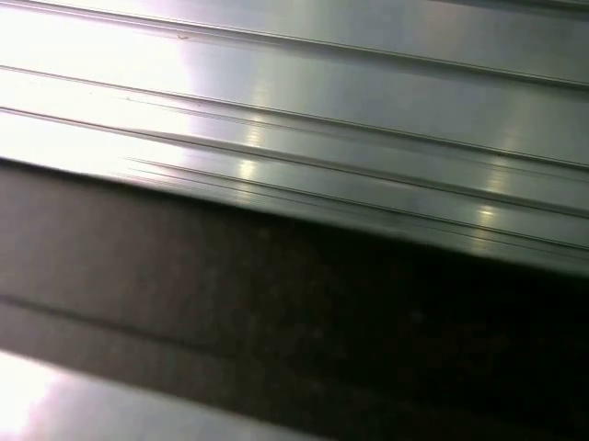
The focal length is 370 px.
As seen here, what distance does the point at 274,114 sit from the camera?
189mm

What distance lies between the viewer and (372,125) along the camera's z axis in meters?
0.18

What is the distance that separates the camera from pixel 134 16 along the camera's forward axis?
0.19m

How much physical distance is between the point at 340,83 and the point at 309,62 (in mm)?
19

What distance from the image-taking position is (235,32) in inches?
7.41

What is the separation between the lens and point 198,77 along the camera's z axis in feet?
0.63

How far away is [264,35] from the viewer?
18.6cm

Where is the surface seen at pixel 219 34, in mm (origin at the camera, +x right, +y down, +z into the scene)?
(-38, -101, 189)

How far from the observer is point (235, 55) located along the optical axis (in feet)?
0.62

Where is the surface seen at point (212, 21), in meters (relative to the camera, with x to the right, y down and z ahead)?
(-0.042, -0.108, 0.189)

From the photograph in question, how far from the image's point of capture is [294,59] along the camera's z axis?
7.30 inches

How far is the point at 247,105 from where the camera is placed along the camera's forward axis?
0.19m

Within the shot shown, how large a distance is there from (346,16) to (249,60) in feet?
0.17

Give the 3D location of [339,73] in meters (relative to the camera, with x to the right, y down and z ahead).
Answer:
(0.023, -0.078, 0.183)
